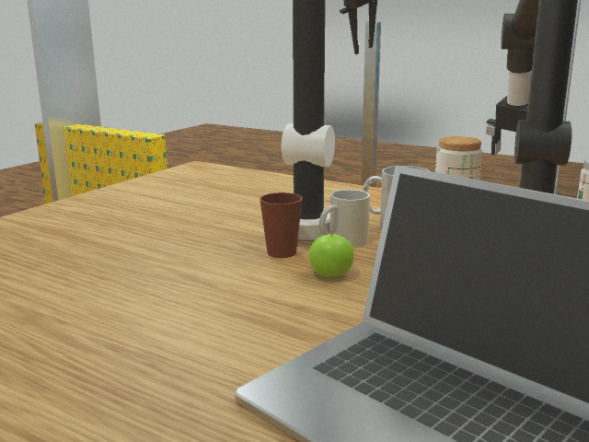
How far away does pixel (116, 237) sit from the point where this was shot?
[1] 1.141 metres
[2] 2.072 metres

1

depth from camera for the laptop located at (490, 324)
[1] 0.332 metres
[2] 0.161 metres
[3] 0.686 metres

3

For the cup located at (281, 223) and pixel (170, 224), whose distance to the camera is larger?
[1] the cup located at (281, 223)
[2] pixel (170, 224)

2

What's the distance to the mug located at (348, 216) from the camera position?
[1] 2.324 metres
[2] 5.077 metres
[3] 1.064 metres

3

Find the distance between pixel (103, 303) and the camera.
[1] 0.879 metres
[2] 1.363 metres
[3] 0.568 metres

1

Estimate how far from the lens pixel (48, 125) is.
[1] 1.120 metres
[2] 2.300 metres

2

